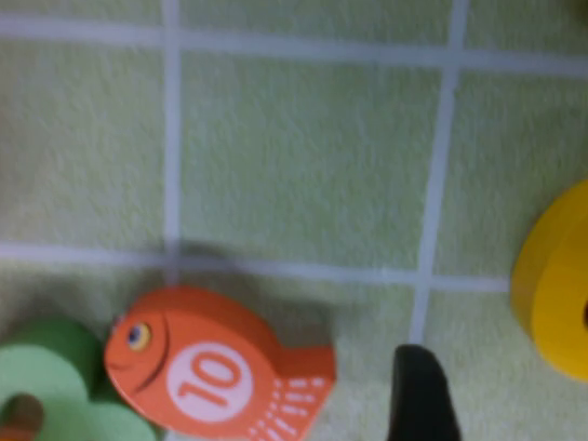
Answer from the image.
Tell me the distance between the camera and pixel column 481, row 242. (Unit: cm) Just the number.
=> 12.9
How far is pixel column 139, row 347 from where the picture was taken (cm)? Just the number.
=> 11.9
is the camera less than 28 cm away from pixel column 269, row 349
Reply YES or NO.
=> YES
Guess how far pixel column 81, row 68 is from the lens. (Unit: cm) Just the number.
=> 11.7
How much distance separates the camera from pixel column 137, row 335 (cm)? Just the number.
=> 11.9
Are the camera and pixel column 185, row 156 separated by more than 5.3 cm? Reply YES or NO.
=> YES
